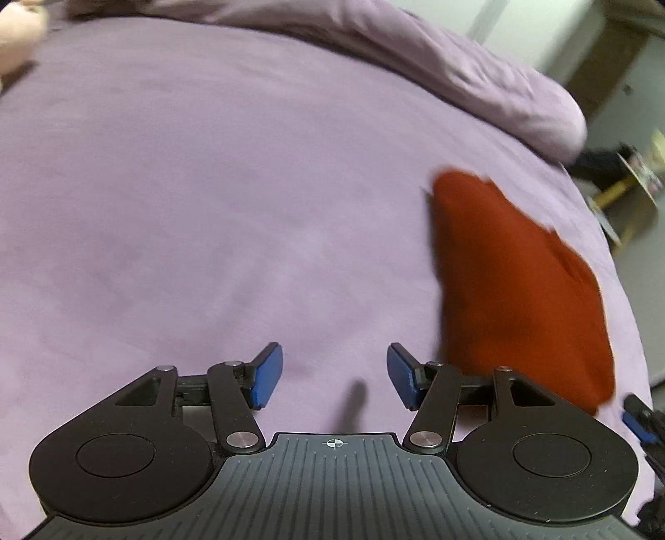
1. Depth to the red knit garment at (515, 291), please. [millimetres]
201mm.
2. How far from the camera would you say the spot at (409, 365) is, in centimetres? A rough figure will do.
11cm.
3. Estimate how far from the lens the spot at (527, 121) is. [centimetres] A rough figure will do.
60cm.
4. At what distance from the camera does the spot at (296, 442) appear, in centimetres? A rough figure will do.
6cm.
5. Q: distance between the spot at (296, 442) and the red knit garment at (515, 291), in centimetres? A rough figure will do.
20cm.
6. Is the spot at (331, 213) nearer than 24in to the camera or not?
Yes.
